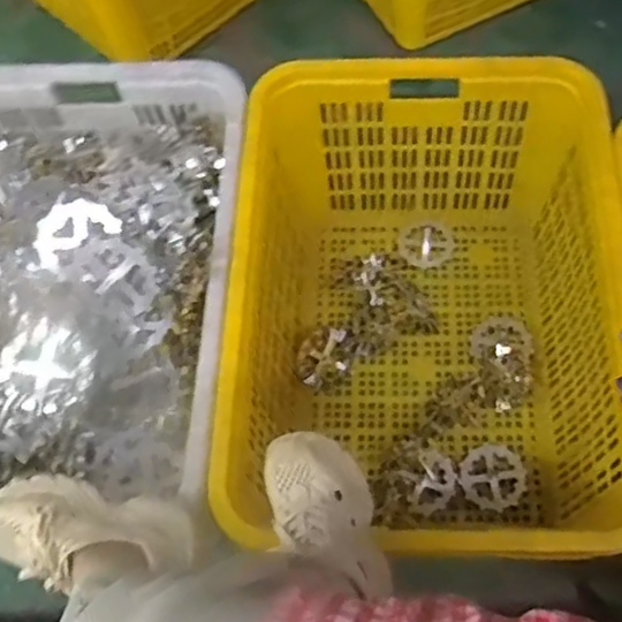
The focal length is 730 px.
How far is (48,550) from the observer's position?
0.826 m

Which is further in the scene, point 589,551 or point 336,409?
point 336,409

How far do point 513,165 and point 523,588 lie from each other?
29.89 inches

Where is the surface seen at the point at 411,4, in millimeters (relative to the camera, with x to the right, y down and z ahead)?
(221, -663, 1600)

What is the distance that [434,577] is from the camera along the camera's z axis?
124.3 centimetres

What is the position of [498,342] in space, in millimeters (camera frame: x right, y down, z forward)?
(352, 60, 1351)

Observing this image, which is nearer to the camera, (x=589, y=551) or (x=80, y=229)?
(x=589, y=551)

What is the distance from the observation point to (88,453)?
1.144 metres

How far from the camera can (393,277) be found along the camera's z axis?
1.411m

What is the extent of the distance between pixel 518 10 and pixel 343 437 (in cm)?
103.5

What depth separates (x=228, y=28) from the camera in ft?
5.928

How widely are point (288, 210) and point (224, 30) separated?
67.5cm

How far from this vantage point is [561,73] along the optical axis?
1.164 meters

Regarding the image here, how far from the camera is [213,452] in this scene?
96.4 centimetres

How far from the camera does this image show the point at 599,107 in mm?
1167

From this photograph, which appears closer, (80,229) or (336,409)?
(80,229)

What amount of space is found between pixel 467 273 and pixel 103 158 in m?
0.715

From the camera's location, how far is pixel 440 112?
1.302 m

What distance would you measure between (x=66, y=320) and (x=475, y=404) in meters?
0.699

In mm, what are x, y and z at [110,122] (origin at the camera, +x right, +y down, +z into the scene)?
(-351, -331, 1344)

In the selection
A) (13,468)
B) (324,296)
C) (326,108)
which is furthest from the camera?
(324,296)

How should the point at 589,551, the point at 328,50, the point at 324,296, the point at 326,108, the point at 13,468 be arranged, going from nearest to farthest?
the point at 589,551, the point at 13,468, the point at 326,108, the point at 324,296, the point at 328,50

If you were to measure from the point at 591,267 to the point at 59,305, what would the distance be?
0.806m
